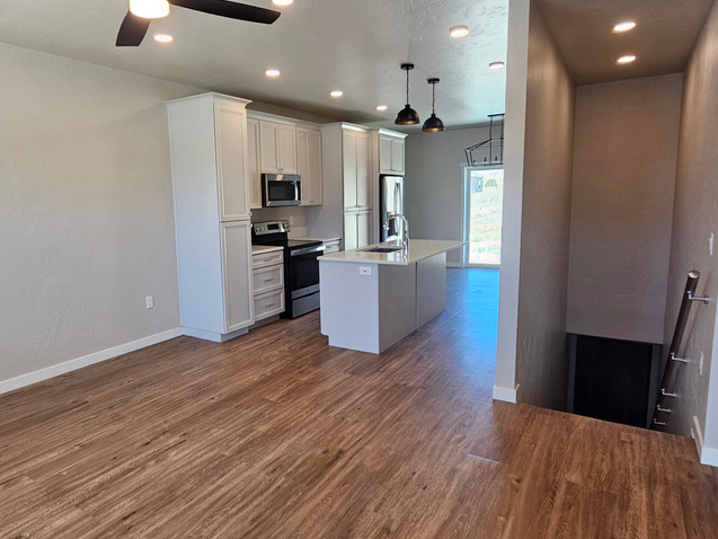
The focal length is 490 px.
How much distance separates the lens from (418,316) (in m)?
5.10

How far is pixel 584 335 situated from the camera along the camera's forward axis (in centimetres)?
554

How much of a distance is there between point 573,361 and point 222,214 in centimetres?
407

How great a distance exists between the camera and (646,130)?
502 cm

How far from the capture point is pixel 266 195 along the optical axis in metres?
5.30

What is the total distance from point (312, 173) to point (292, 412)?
373 cm

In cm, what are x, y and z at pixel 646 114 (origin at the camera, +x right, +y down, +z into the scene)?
(268, -147, 501)

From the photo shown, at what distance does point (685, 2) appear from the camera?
3.01 meters

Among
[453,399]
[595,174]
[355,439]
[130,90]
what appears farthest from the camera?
[595,174]

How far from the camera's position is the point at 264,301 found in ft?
16.8

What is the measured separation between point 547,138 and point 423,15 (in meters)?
1.30

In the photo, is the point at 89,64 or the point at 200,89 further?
the point at 200,89

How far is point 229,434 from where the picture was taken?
279 centimetres

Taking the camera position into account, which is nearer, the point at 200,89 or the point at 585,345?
the point at 200,89

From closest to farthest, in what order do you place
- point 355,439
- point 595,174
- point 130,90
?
point 355,439 < point 130,90 < point 595,174

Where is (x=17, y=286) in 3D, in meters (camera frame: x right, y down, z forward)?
(-2.51, 0.13, 3.35)

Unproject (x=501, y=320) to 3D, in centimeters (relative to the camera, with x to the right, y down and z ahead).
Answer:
(88, 33, 326)

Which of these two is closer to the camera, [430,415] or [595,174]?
[430,415]

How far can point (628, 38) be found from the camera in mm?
3651

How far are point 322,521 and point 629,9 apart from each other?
325 cm

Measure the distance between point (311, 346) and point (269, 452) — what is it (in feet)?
6.16

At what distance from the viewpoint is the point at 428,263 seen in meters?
5.29

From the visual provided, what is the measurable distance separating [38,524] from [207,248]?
2836mm
